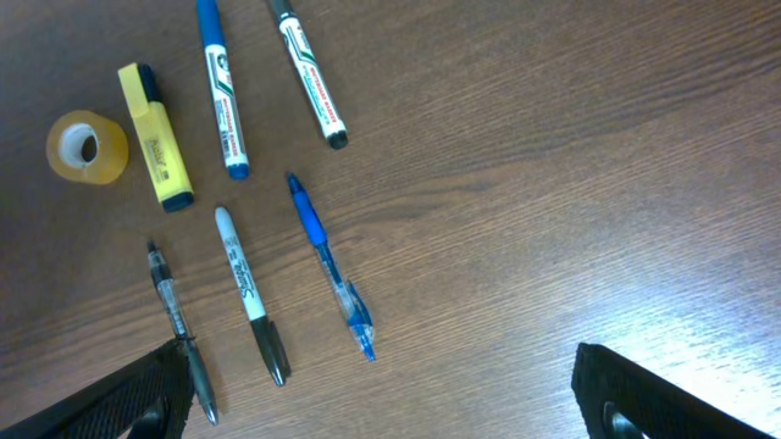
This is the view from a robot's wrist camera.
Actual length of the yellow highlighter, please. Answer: 117 mm
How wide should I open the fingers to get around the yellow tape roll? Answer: 59 mm
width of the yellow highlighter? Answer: 26 mm
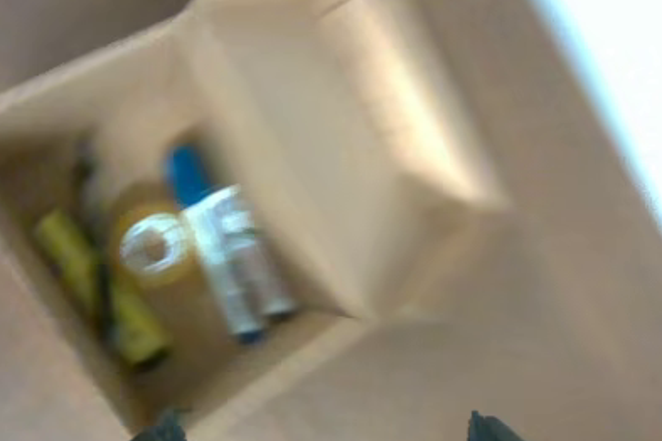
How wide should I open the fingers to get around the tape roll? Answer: 51 mm
